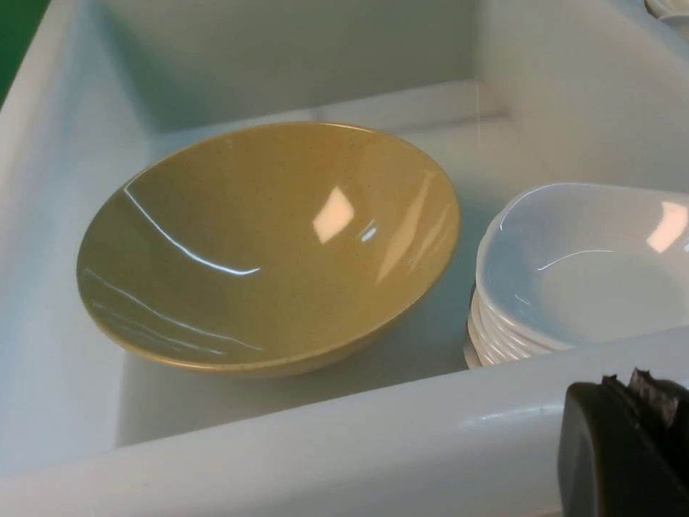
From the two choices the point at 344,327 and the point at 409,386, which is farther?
the point at 344,327

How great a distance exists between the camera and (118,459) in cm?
20.8

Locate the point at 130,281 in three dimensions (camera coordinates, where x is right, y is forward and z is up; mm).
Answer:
(-126, 390, -14)

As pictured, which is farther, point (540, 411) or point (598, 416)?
point (540, 411)

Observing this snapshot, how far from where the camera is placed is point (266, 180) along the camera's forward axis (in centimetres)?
46.8

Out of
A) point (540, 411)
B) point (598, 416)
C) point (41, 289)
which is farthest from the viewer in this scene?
point (41, 289)

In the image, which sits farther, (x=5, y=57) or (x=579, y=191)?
(x=5, y=57)

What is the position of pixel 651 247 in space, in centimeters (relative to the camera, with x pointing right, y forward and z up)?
(16.5, 34.2, 0.6)

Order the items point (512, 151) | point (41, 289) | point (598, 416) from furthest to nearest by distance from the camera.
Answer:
point (512, 151), point (41, 289), point (598, 416)

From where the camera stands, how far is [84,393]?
364 mm

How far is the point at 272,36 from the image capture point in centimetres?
62.3

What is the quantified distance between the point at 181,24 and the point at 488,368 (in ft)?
1.668

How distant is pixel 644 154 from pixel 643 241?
8.3 cm

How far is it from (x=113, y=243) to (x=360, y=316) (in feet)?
0.510

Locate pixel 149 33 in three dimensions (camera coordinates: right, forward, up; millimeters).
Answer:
(-179, 611, 207)

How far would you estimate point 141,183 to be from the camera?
434 millimetres

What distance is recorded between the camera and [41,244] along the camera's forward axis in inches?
14.13

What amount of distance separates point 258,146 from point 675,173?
0.899 ft

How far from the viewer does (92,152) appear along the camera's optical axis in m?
0.483

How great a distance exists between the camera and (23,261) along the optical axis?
33.4 centimetres

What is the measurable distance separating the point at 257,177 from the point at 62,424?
0.212 meters

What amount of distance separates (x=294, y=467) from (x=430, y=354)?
212 mm

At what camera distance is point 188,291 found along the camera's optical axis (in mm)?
420
